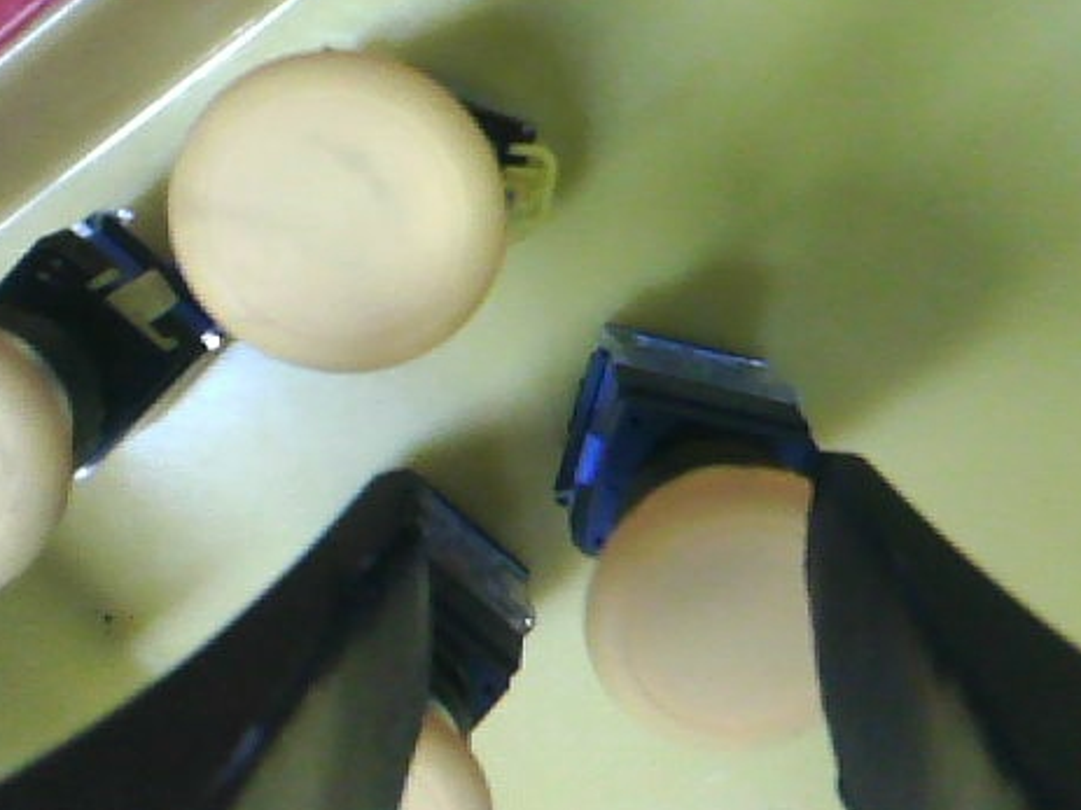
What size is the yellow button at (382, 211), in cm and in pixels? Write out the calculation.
True size ≈ 3.9 cm
Endpoints: (169, 211), (503, 211)
Apparent size = 503 - 169 = 334 px
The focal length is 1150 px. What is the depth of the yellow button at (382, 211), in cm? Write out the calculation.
Distance from the camera = focal length * true size / apparent size = 1150 * 3.9 / 334 = 13.4 cm
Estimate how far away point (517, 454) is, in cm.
21.6
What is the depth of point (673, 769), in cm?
22.9
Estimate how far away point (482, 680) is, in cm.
18.6
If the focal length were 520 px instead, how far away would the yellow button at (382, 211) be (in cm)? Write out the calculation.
Distance from the camera = focal length * true size / apparent size = 520 * 3.9 / 334 = 6.1 cm
